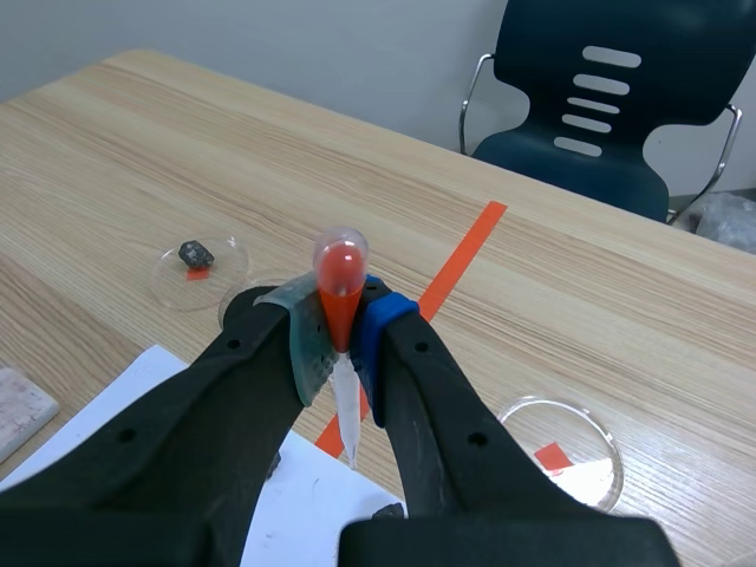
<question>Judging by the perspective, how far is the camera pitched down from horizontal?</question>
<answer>Approx. 50°</answer>
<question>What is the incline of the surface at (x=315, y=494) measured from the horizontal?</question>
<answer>Approx. 1°</answer>
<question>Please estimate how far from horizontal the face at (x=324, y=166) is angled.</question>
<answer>Approx. 0°</answer>
